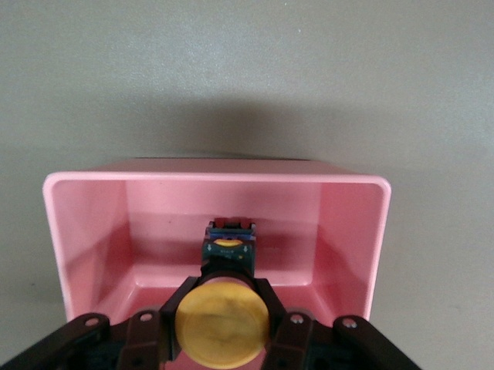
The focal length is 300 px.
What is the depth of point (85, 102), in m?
0.177
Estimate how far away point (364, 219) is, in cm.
14.8
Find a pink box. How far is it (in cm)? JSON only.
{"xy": [129, 220], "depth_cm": 19.7}
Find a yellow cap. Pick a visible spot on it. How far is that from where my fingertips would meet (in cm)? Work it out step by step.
Where the fingertips would meet: at (229, 294), depth ≈ 16.4 cm
Yellow cap: at (221, 319), depth ≈ 11.7 cm
Forward = object depth - fingertip depth = 11.7 - 16.4 = -4.7 cm
Right of the fingertips ≈ 0.0 cm
Down from the fingertips ≈ -0.7 cm
Straight-line distance = √(forward² + right² + down²) = √((-4.7)² + 0.0² + (-0.7)²) = 4.8 cm
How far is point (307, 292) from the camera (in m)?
0.214
